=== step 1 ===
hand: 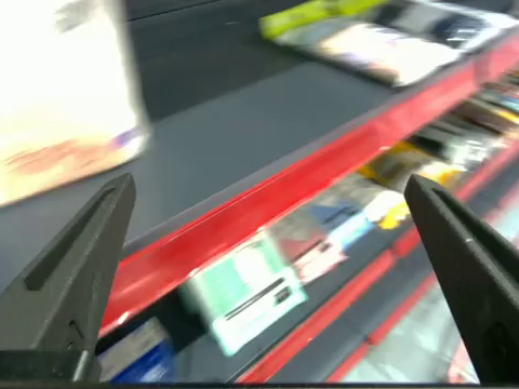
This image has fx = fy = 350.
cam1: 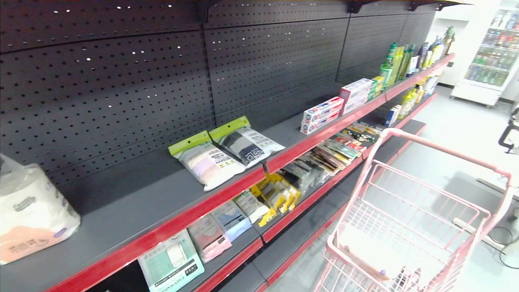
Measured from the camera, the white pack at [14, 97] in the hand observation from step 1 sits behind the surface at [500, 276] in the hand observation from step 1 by 15.5 cm.
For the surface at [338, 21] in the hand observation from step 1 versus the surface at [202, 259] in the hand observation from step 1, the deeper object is the surface at [338, 21] in the hand observation from step 1.
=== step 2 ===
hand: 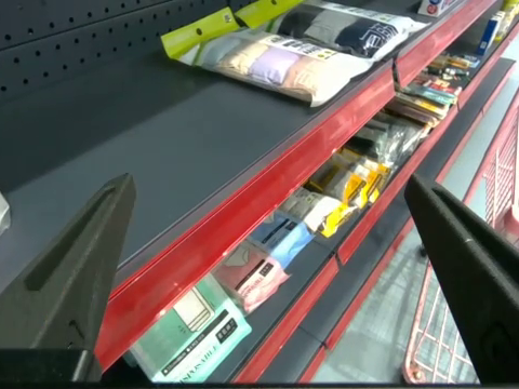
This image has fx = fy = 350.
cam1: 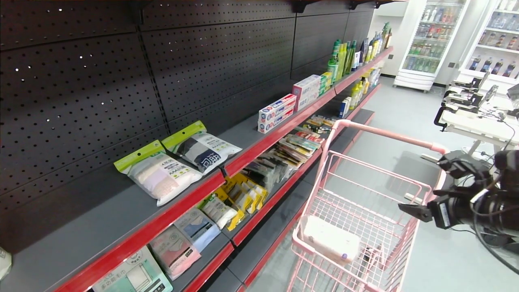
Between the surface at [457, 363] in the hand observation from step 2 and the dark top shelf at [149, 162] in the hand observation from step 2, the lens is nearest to the dark top shelf at [149, 162] in the hand observation from step 2.
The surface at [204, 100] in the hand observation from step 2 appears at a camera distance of 40.2 cm.
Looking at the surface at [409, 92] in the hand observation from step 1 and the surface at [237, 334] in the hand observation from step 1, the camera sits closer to the surface at [409, 92] in the hand observation from step 1.
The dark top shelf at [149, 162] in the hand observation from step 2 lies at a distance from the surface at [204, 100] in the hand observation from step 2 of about 12.4 cm.
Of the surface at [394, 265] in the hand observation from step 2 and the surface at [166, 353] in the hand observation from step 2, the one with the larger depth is the surface at [394, 265] in the hand observation from step 2.
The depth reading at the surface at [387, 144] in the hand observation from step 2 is 96.3 cm.
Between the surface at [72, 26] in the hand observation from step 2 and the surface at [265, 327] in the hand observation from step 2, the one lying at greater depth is the surface at [265, 327] in the hand observation from step 2.
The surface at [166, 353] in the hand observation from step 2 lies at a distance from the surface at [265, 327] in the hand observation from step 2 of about 18.9 cm.
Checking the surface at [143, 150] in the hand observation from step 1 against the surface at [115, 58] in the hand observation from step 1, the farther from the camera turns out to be the surface at [143, 150] in the hand observation from step 1.
